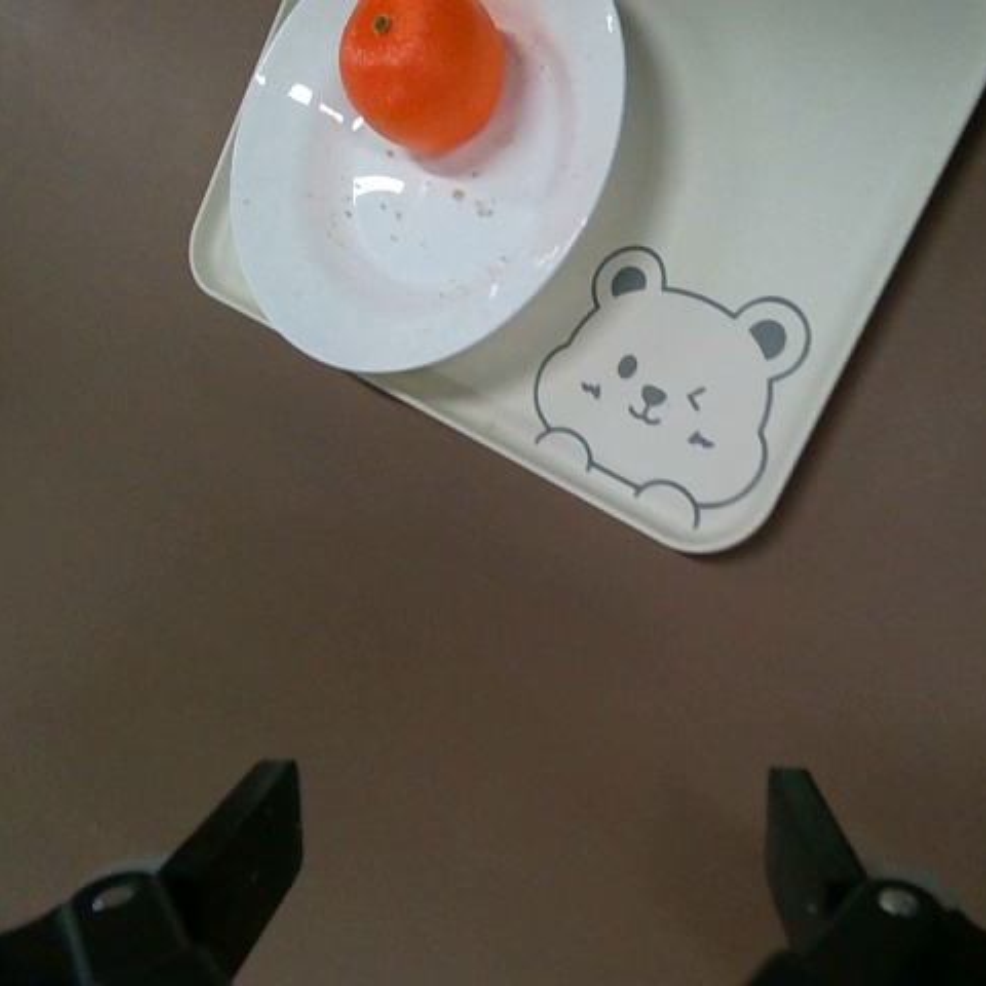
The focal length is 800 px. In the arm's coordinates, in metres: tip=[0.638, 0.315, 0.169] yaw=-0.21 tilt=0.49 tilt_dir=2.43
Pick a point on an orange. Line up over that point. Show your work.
Orange: at (420, 60)
Where the gripper would land: (746, 685)
Offset right in the picture ≈ -0.118 m
Offset up in the picture ≈ 0.268 m
Picture right, in the arm's axes = (cos(yaw), sin(yaw)) = (cos(-0.21), sin(-0.21)) = (0.978, -0.208)
Picture up, in the arm's axes = (-sin(yaw), cos(yaw)) = (0.208, 0.978)
Move = offset right × picture right + offset up × picture up = -0.118 × (0.978, -0.208) + 0.268 × (0.208, 0.978) = (-0.060, 0.287) m
Target = tip + move = (0.638, 0.315) + (-0.060, 0.287) = (0.578, 0.602) m
Length of the move = √((-0.060)² + 0.287²) = 0.293 m
Lined up before the move (within 0.02 m)? 0.293 ≥ 0.02, so no
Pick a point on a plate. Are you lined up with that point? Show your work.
Plate: at (389, 257)
Where the gripper would land: (746, 685)
Offset right in the picture ≈ -0.176 m
Offset up in the picture ≈ 0.211 m
Picture right, in the arm's axes = (cos(yaw), sin(yaw)) = (cos(-0.21), sin(-0.21)) = (0.978, -0.208)
Picture up, in the arm's axes = (-sin(yaw), cos(yaw)) = (0.208, 0.978)
Move = offset right × picture right + offset up × picture up = -0.176 × (0.978, -0.208) + 0.211 × (0.208, 0.978) = (-0.128, 0.243) m
Target = tip + move = (0.638, 0.315) + (-0.128, 0.243) = (0.510, 0.558) m
Length of the move = √((-0.128)² + 0.243²) = 0.275 m
Lined up (within 0.02 m)? 0.275 ≥ 0.02, so no
